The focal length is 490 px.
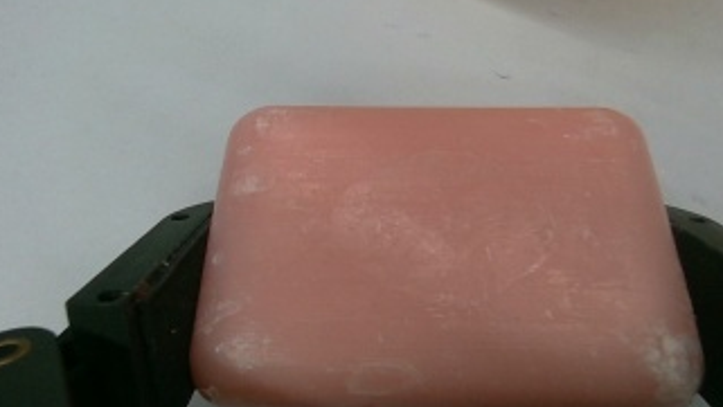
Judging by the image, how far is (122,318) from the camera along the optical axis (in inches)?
2.49

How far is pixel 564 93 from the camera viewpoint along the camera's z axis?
0.400ft

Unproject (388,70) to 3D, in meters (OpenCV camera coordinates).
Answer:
(0.007, -0.035, 0.130)

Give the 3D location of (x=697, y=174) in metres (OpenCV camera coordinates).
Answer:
(0.078, -0.007, 0.109)

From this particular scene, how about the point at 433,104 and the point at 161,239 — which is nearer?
the point at 161,239

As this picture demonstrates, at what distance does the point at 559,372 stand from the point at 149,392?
55mm

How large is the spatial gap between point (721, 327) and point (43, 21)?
18.2 cm

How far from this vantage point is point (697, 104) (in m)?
0.117

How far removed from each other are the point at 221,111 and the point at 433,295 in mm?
85

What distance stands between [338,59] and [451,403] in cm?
9.7

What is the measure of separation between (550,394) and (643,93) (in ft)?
0.300

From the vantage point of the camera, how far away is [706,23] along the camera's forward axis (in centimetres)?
12.8

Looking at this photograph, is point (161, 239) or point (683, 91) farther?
point (683, 91)

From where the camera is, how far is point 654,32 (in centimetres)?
12.8

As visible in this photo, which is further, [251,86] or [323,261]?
[251,86]

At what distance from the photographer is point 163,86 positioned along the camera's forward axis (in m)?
0.134

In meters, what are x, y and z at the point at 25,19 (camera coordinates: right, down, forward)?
(-0.099, -0.054, 0.150)

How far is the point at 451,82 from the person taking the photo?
4.98 inches

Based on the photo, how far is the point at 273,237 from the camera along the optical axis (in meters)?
0.073

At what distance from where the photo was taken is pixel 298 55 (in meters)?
0.135

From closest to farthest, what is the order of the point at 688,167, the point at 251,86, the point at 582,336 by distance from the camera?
1. the point at 582,336
2. the point at 688,167
3. the point at 251,86

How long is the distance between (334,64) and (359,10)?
0.067 ft

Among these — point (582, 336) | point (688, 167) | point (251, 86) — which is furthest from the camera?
point (251, 86)
